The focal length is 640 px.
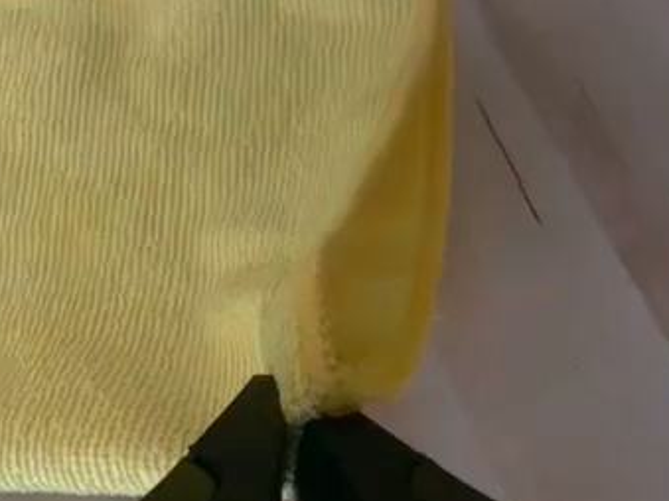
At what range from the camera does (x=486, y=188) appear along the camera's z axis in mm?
160

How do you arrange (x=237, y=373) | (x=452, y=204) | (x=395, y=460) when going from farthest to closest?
(x=452, y=204)
(x=237, y=373)
(x=395, y=460)

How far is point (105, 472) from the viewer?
0.124m

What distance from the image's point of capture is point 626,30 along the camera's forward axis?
0.172m

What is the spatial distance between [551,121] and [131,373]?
11.5 centimetres

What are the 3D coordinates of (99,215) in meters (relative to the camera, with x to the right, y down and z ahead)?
(-0.056, -0.008, 0.147)

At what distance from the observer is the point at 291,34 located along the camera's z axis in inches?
6.26

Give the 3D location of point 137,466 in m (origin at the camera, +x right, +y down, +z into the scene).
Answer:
(-0.040, 0.045, 0.125)

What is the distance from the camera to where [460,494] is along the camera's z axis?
67mm

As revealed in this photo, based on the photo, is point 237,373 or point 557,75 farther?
point 557,75

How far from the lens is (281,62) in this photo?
0.158 m

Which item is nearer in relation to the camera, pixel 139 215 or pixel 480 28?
pixel 139 215

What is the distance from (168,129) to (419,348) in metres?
0.078

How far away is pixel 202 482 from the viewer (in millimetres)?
65

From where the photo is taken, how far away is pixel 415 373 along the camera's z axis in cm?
14.5

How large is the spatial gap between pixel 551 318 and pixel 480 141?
45 mm

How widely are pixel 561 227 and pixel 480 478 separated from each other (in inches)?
2.35

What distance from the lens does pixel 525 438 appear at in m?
0.143

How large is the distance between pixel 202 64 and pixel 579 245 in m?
0.098

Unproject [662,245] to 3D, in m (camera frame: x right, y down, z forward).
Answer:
(0.072, -0.001, 0.156)

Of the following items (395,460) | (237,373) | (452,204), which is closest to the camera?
(395,460)

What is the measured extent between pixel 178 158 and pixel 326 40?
4.6cm

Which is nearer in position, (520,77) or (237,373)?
(237,373)
